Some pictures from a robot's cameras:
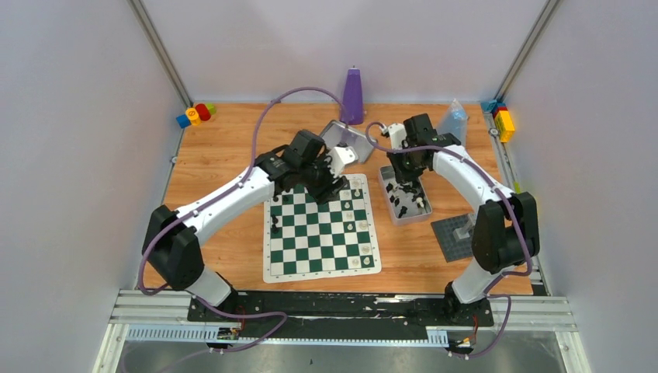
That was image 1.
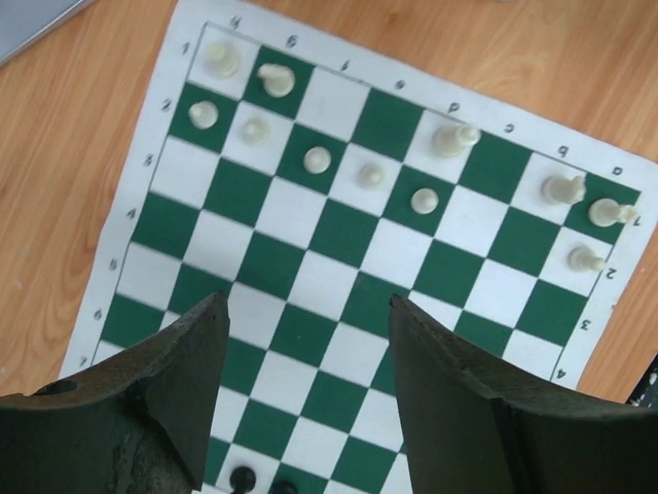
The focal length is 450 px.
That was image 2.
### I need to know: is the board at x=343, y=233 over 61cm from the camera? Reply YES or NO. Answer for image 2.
NO

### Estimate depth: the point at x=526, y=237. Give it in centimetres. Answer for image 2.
29.3cm

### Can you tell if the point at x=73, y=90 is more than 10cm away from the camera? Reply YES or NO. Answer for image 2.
YES

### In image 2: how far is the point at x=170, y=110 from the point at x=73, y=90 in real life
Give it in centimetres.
6.5cm

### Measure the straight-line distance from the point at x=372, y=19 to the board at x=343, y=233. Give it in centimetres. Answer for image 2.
13.4cm

